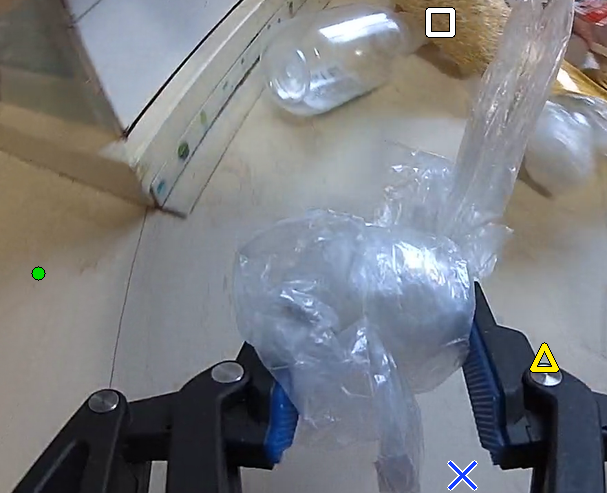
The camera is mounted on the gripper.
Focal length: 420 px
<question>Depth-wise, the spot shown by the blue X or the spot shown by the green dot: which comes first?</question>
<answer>the spot shown by the blue X</answer>
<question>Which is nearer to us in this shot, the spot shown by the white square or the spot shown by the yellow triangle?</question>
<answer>the spot shown by the yellow triangle</answer>
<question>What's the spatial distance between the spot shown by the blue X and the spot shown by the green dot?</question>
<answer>about 22.8 centimeters</answer>
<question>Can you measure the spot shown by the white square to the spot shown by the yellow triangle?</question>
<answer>about 19.4 centimeters</answer>
